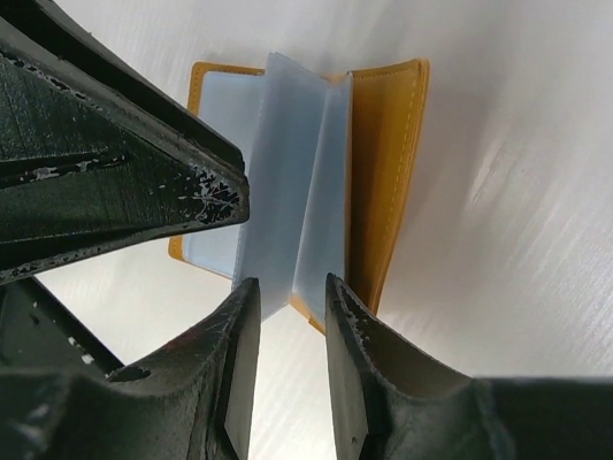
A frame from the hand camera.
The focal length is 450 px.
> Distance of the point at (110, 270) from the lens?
10.9 inches.
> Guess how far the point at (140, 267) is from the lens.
10.4 inches.
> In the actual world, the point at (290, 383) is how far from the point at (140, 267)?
4.4 inches.
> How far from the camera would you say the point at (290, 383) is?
8.7 inches.
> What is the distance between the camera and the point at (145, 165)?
4.5 inches.
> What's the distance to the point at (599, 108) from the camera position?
5.9 inches.
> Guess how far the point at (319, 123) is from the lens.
7.1 inches.
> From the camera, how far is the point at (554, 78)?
6.1 inches.
